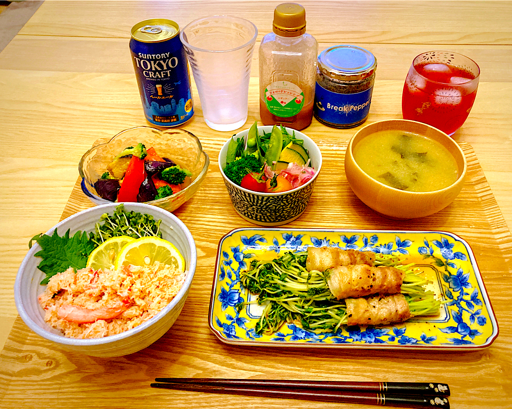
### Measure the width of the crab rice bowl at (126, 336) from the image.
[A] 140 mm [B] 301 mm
[A]

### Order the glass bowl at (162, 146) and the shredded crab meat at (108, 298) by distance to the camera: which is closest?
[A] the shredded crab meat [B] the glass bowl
[A]

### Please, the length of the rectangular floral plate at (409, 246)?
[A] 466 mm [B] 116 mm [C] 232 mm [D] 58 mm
[C]

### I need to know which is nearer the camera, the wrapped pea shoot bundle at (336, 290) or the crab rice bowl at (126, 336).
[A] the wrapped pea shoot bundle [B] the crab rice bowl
[B]

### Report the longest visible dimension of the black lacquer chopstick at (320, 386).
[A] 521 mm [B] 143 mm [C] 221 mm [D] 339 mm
[C]

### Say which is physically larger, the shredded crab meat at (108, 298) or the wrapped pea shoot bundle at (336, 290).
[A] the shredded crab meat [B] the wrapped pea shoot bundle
[B]

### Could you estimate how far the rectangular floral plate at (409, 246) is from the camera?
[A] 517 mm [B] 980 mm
[A]

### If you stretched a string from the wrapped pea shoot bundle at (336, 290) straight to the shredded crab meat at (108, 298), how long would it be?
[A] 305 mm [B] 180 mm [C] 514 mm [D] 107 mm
[B]

